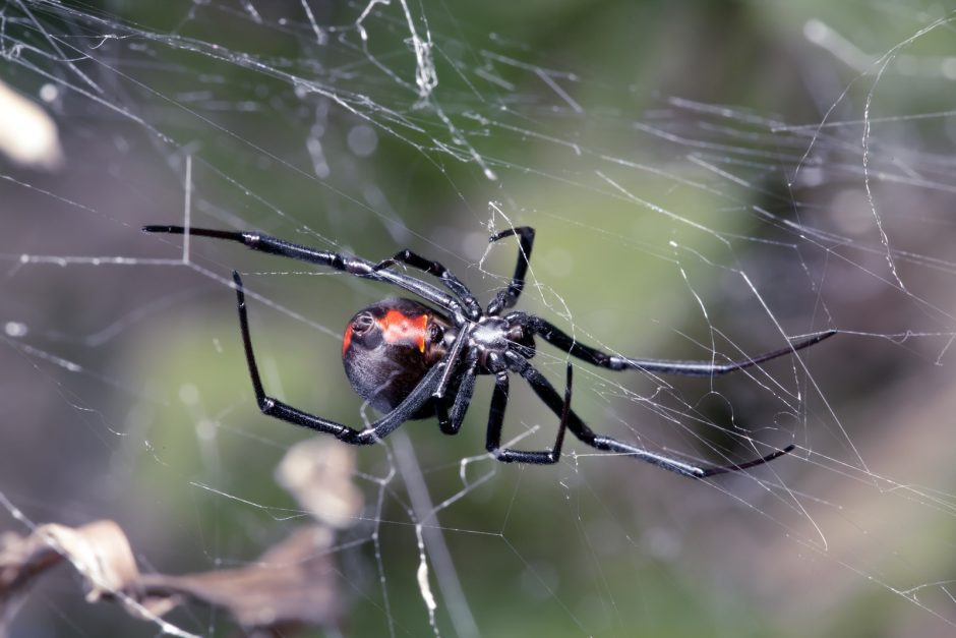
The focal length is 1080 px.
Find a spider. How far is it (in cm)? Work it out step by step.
Pixel: (458, 353)
Edges: (147, 231), (788, 450)
Size in pixels = √((788 - 147)² + (450 - 231)²) = 677 px
Actual size ≈ 3.8 cm
Distance = focal length × actual size / size in pixels = 1080 × 3.8 / 677 = 6.1 cm
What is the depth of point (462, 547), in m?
0.074
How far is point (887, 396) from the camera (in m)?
0.078
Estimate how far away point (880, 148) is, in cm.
7.9
